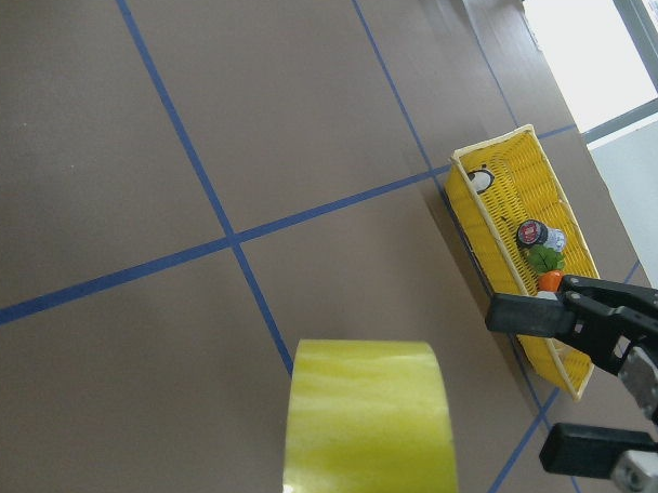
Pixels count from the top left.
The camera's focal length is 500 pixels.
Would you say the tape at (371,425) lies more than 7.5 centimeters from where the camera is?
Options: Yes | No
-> Yes
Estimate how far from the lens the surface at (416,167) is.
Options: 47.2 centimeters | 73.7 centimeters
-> 73.7 centimeters
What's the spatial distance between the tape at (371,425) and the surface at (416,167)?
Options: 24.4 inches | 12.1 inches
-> 24.4 inches
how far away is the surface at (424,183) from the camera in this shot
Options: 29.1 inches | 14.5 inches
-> 29.1 inches
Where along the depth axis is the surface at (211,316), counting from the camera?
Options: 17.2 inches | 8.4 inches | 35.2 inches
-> 17.2 inches
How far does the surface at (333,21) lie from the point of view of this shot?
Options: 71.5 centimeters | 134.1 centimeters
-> 71.5 centimeters
